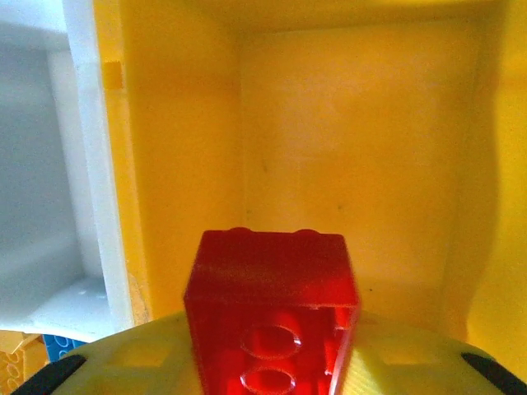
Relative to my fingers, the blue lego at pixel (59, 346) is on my left.
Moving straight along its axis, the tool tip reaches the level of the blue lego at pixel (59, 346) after 9 centimetres.
